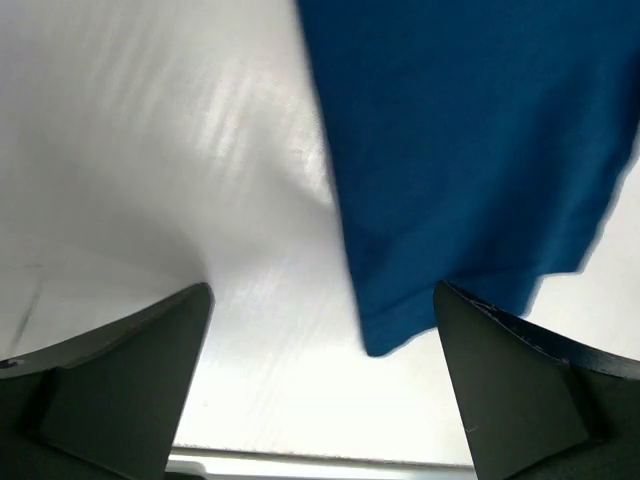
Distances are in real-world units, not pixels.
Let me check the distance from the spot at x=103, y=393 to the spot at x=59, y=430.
13mm.
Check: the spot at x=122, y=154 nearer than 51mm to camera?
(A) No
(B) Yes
(A)
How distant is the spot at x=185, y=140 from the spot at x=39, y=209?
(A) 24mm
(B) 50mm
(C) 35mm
(B)
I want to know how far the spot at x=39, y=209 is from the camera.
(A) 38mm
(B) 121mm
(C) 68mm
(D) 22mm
(B)
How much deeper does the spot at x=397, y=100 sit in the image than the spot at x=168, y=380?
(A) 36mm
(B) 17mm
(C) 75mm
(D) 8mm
(A)
